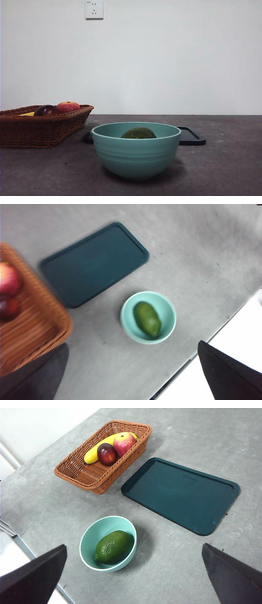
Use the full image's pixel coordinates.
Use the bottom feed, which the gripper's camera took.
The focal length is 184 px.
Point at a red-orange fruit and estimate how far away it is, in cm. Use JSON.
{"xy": [125, 442], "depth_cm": 54.8}
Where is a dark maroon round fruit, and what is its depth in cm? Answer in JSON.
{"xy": [107, 453], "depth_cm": 55.6}
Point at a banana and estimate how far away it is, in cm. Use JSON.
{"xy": [94, 451], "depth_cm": 59.2}
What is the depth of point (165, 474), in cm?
51.6
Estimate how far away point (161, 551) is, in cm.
38.6
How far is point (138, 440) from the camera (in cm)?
57.6
